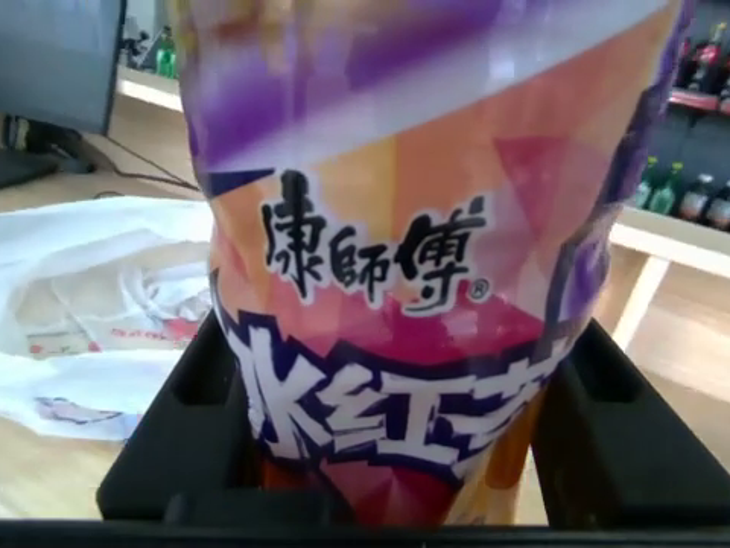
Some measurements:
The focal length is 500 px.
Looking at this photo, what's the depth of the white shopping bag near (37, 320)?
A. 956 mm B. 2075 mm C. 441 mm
C
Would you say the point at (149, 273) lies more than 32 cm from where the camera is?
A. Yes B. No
A
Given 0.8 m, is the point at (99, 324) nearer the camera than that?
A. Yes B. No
A
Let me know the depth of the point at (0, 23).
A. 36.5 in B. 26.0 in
B
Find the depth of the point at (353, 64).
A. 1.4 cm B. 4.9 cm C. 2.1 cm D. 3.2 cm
B
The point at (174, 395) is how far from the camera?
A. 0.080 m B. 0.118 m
A
